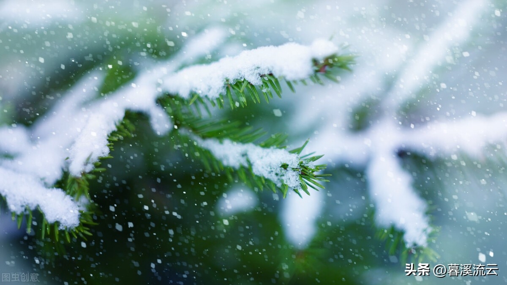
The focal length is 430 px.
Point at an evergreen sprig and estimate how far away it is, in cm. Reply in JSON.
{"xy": [274, 83], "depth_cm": 24.7}
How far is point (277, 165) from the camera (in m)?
0.253
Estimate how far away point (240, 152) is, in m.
0.274
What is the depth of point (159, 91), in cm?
27.8
